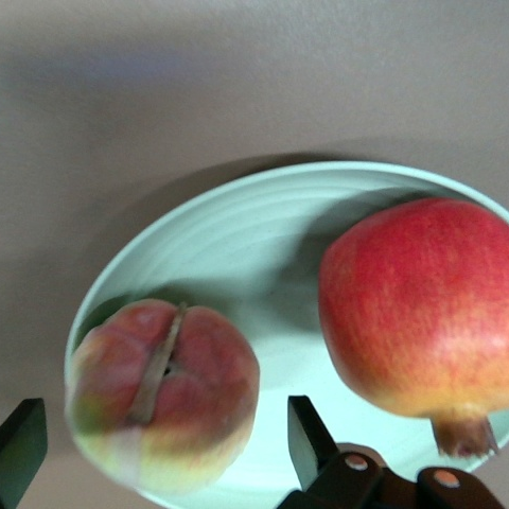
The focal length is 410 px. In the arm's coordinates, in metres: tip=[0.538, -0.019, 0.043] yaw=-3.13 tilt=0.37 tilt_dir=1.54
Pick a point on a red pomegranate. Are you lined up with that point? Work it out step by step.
Red pomegranate: pixel (431, 308)
Where the gripper would land: (167, 405)
Error right in the image ~ 0.086 m
Error up in the image ~ 0.054 m
Image right, in the arm's axes = (cos(yaw), sin(yaw)) = (cos(-3.13), sin(-3.13)) = (-1.000, -0.012)
Image up, in the arm's axes = (-sin(yaw), cos(yaw)) = (0.012, -1.000)
Move = error right * image right + error up * image up = 0.086 * (-1.000, -0.012) + 0.054 * (0.012, -1.000) = (-0.085, -0.055) m
New position = tip + move = (0.538, -0.019) + (-0.085, -0.055) = (0.453, -0.074) m
Length of the move = sqrt((-0.085)**2 + (-0.055)**2) = 0.101 m
Lined up (within 0.02 m)? 0.101 >= 0.02, so no
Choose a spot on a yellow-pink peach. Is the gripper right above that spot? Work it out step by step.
Yellow-pink peach: pixel (162, 393)
Where the gripper would land: (167, 405)
Error right in the image ~ 0.000 m
Error up in the image ~ 0.020 m
Image right, in the arm's axes = (cos(yaw), sin(yaw)) = (cos(-3.13), sin(-3.13)) = (-1.000, -0.012)
Image up, in the arm's axes = (-sin(yaw), cos(yaw)) = (0.012, -1.000)
Move = error right * image right + error up * image up = 0.000 * (-1.000, -0.012) + 0.020 * (0.012, -1.000) = (0.000, -0.020) m
New position = tip + move = (0.538, -0.019) + (0.000, -0.020) = (0.538, -0.039) m
Length of the move = sqrt(0.000**2 + (-0.020)**2) = 0.02000 m
Lined up (within 0.02 m)? 0.02000 >= 0.02, so no
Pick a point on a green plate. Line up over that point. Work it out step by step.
Green plate: pixel (234, 244)
Where the gripper would land: (167, 405)
Error right in the image ~ 0.029 m
Error up in the image ~ 0.049 m
Image right, in the arm's axes = (cos(yaw), sin(yaw)) = (cos(-3.13), sin(-3.13)) = (-1.000, -0.012)
Image up, in the arm's axes = (-sin(yaw), cos(yaw)) = (0.012, -1.000)
Move = error right * image right + error up * image up = 0.029 * (-1.000, -0.012) + 0.049 * (0.012, -1.000) = (-0.028, -0.049) m
New position = tip + move = (0.538, -0.019) + (-0.028, -0.049) = (0.510, -0.068) m
Length of the move = sqrt((-0.028)**2 + (-0.049)**2) = 0.056 m
Already lined up (within 0.02 m)? 0.056 >= 0.02, so no
